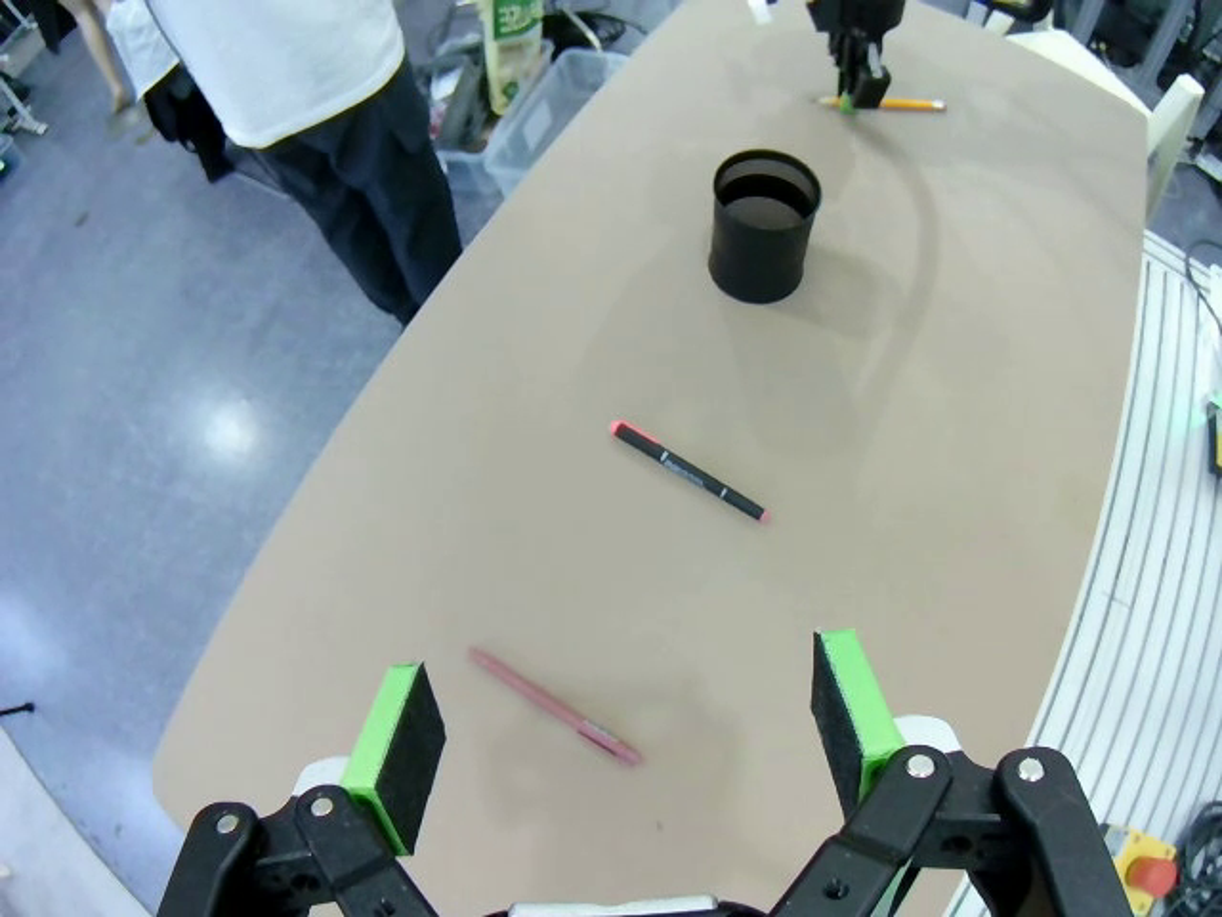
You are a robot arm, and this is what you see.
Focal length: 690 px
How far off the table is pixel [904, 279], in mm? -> 0
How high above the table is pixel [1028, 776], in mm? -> 392
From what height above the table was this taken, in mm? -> 493
